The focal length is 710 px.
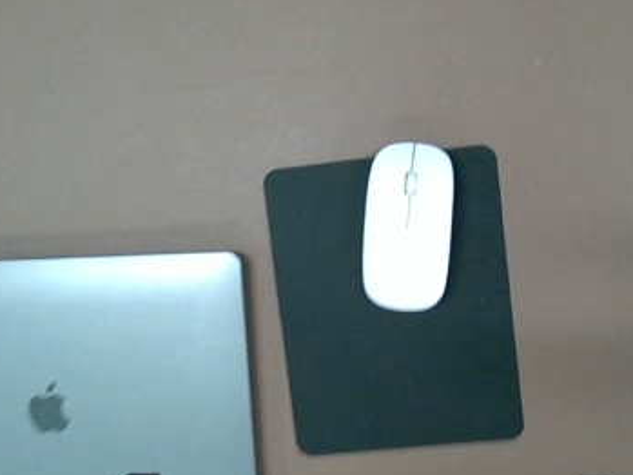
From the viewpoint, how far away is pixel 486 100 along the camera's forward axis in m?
0.474

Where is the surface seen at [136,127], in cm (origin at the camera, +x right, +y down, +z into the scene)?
(-12.6, -7.8, 52.4)

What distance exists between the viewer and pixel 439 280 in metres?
0.472

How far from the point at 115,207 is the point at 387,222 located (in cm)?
20.2

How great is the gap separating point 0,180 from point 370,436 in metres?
0.328

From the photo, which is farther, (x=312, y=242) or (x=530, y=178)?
(x=312, y=242)

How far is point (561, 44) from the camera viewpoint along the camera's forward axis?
1.513 ft

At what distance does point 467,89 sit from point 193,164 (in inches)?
7.89

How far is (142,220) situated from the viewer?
528 millimetres

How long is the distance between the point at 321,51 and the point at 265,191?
4.14 inches

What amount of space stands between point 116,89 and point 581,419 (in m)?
0.405

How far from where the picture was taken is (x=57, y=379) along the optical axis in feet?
1.767

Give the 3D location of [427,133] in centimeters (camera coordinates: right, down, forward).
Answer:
(7.7, -7.2, 48.4)

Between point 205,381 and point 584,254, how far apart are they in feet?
0.926

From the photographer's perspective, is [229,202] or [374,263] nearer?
[374,263]

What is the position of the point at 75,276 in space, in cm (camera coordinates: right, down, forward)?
(-17.1, 2.8, 53.1)

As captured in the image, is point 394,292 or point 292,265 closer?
point 394,292

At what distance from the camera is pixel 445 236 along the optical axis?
18.26 inches

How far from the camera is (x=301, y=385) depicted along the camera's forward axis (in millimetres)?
513

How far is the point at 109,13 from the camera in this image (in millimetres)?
522

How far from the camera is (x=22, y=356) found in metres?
0.543
